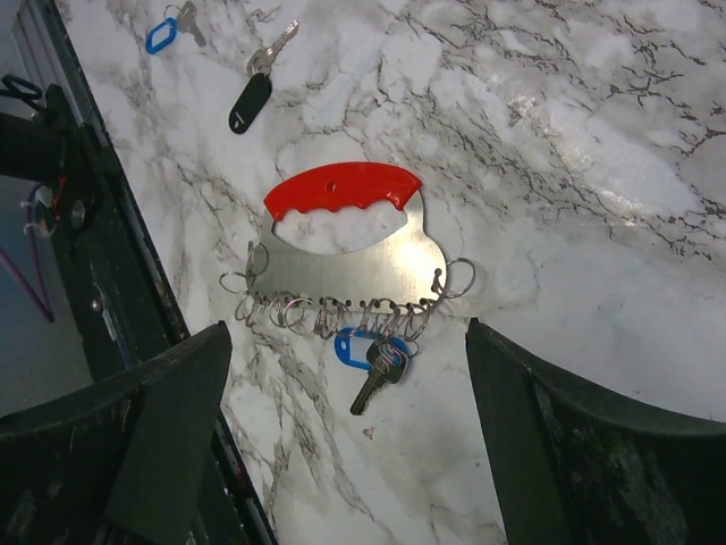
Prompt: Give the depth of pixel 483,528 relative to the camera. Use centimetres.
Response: It's 21.3 centimetres away.

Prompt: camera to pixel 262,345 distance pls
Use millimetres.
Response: Somewhere near 305 millimetres.

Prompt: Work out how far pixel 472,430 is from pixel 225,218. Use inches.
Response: About 9.0 inches apart.

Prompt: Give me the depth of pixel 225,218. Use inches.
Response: 13.2 inches.

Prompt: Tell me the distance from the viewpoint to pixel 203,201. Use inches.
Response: It's about 13.8 inches away.

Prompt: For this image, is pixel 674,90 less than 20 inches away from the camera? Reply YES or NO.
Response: YES

